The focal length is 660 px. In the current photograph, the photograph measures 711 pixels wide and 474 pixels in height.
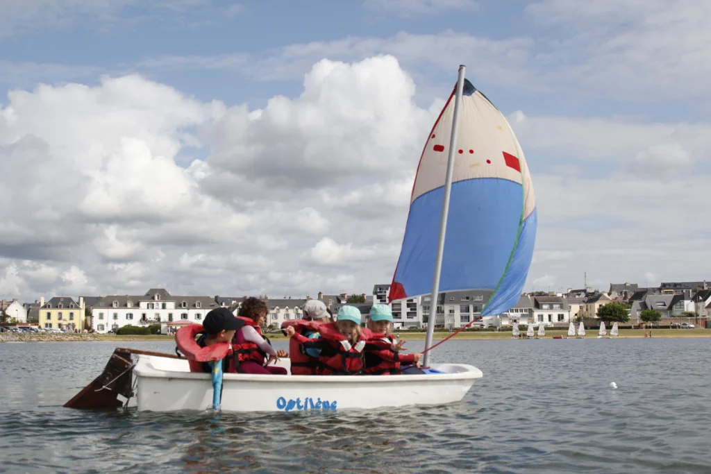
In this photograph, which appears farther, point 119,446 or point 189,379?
point 189,379

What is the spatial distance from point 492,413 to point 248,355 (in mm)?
4674

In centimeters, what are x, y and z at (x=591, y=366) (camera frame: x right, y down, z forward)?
(935, 514, 2603)

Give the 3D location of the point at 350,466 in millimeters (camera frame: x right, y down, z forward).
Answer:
(-54, 2737, 7836)

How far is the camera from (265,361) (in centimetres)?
1293

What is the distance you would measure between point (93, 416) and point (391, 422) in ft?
16.9

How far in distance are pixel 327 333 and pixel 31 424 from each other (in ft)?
16.5

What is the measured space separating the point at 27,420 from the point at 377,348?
19.9ft

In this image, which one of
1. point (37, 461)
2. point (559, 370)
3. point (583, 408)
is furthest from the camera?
point (559, 370)

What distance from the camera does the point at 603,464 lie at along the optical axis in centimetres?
819

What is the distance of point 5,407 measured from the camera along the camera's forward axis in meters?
13.2

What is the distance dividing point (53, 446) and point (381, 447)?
4.48 m

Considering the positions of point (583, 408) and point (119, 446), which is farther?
point (583, 408)

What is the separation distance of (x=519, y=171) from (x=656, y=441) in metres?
6.58

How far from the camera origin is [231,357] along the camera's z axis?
11.0m

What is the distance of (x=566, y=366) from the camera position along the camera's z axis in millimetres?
26000

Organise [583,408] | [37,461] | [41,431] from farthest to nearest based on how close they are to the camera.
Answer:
[583,408], [41,431], [37,461]

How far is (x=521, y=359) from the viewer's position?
105 ft

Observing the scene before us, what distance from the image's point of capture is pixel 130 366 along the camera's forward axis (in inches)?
458

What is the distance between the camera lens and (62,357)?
38.0 meters

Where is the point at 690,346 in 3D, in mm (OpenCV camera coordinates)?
(24596, 8054, 48312)

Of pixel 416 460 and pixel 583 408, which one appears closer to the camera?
pixel 416 460

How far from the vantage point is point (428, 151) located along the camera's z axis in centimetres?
1477
